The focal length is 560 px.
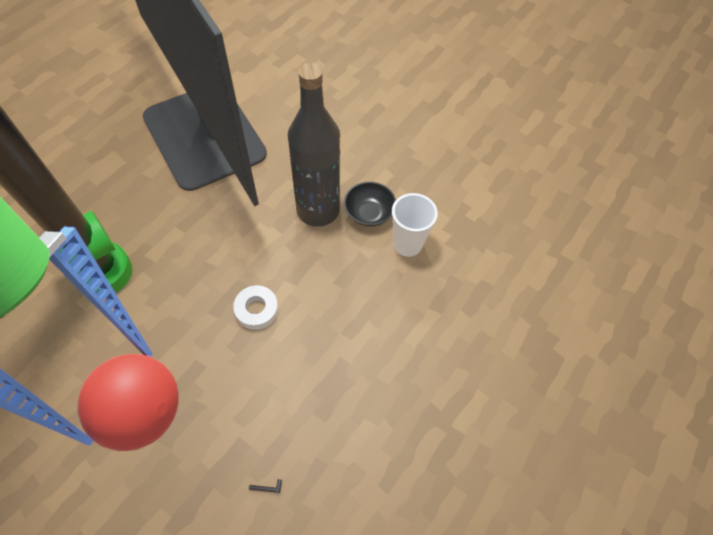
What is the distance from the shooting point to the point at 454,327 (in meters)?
0.86

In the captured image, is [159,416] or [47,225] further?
[47,225]

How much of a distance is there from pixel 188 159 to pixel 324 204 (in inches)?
11.23

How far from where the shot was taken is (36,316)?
33.56 inches

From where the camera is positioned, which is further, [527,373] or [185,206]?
[185,206]

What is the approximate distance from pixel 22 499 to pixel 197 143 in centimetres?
62.0

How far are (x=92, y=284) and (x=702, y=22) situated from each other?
1386 millimetres

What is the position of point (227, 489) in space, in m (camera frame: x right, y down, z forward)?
(-0.172, 0.296, 0.742)

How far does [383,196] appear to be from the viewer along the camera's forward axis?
3.157 feet

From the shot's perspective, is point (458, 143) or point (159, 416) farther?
point (458, 143)

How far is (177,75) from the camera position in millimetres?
961

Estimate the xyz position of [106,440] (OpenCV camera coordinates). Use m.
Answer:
(-0.177, 0.122, 0.394)

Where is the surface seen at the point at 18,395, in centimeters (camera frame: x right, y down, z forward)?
(-21.3, 8.0, 34.9)

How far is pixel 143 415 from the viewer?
1.299ft

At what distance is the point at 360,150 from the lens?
1.03 meters

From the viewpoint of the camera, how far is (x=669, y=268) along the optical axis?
0.93m

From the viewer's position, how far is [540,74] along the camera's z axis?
1138 millimetres

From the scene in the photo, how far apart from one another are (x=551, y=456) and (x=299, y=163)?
546 mm

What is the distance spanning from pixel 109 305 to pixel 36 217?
0.35m

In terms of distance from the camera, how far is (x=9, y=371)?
0.81 meters

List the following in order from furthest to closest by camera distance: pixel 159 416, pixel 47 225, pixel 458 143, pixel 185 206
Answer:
pixel 458 143
pixel 185 206
pixel 47 225
pixel 159 416

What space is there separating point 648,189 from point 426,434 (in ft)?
2.00

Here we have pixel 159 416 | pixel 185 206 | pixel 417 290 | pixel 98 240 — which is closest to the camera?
pixel 159 416
